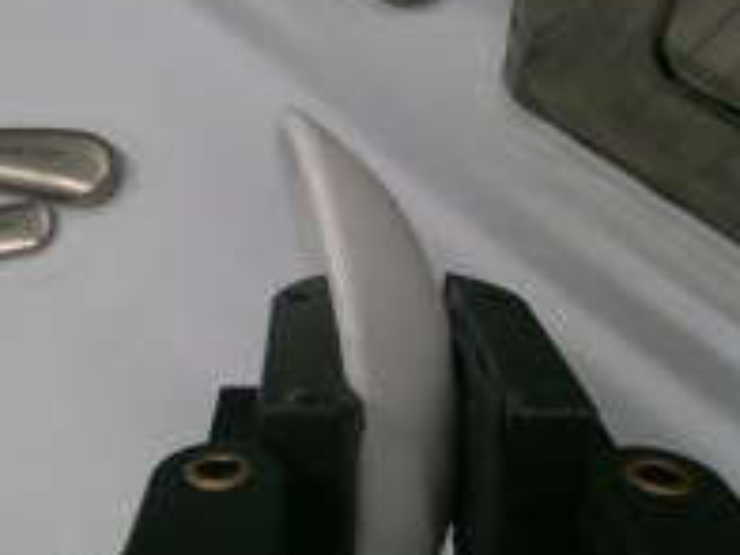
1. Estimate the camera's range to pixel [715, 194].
Estimated at 16.2 centimeters.
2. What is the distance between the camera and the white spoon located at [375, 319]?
Somewhere near 8.8 centimeters.
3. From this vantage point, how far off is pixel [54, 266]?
Its depth is about 17.5 centimeters.
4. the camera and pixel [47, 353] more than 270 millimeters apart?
nope
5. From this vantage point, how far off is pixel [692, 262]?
16.8 centimeters from the camera.
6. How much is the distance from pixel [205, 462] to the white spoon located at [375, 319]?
2.6 centimeters
